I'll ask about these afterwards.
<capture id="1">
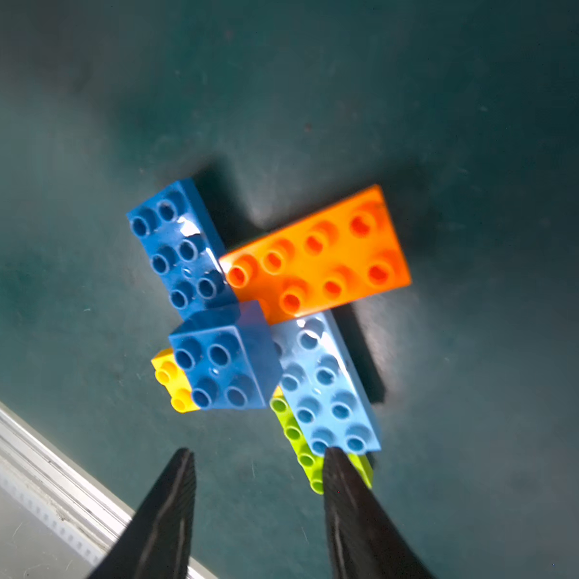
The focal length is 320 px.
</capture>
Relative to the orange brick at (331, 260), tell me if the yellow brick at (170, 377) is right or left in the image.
Left.

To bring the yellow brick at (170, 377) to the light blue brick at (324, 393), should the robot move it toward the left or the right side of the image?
Right.

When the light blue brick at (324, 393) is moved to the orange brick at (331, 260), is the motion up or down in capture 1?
Up.

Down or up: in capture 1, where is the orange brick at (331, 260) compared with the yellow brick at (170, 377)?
Up.

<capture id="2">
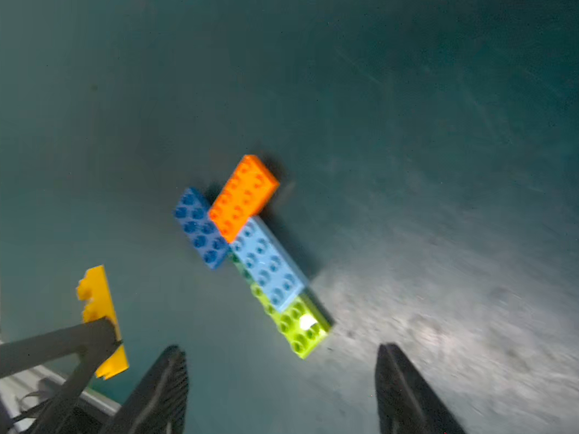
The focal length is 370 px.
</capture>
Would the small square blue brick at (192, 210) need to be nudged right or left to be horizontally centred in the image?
Right.

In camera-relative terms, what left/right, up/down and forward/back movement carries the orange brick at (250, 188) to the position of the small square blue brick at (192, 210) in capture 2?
5.3 centimeters left / 2.1 centimeters down / 3.2 centimeters forward.

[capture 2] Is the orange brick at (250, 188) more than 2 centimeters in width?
Yes.

